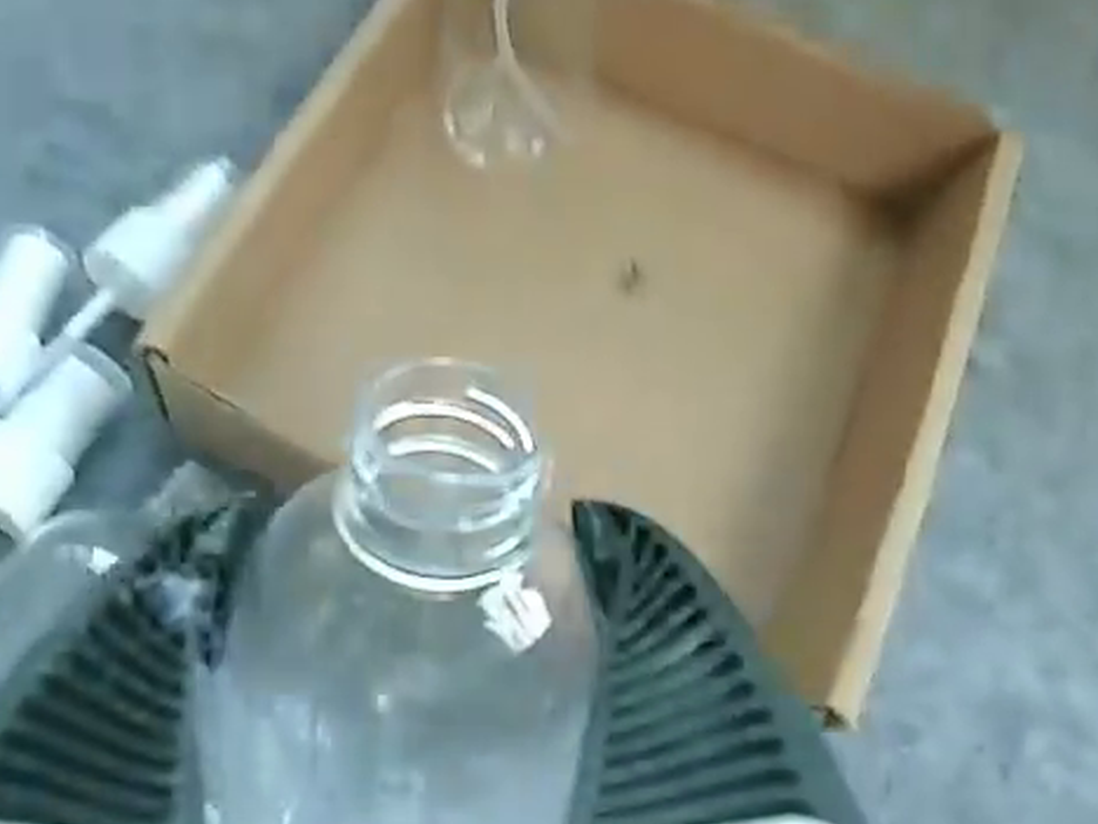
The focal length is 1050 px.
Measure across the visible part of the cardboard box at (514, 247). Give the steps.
True size ~ 15.3 cm
Endpoints: (276, 146), (944, 429)
Size in pixels = sqrt((944 - 276)**2 + (429 - 146)**2) = 725 px
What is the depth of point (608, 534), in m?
0.116
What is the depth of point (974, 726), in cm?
23.2
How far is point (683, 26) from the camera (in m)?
0.275
